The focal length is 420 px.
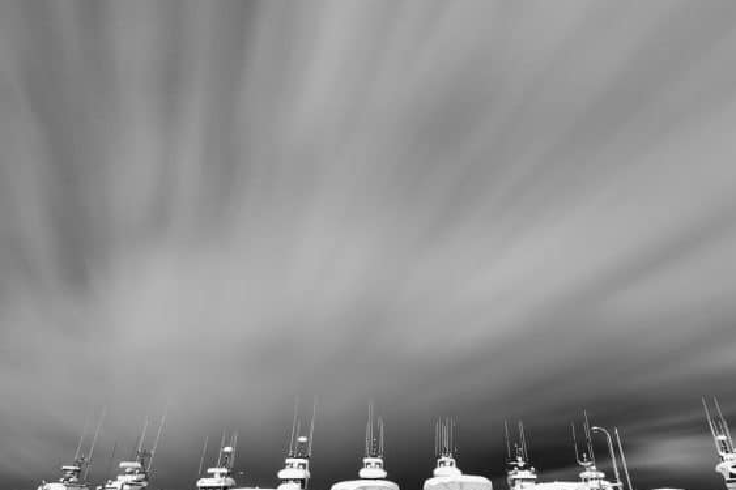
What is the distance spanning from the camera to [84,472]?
56429 millimetres

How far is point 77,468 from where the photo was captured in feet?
182

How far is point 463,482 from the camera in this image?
40458mm

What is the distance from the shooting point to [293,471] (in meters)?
57.1

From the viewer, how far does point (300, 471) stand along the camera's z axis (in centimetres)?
5747
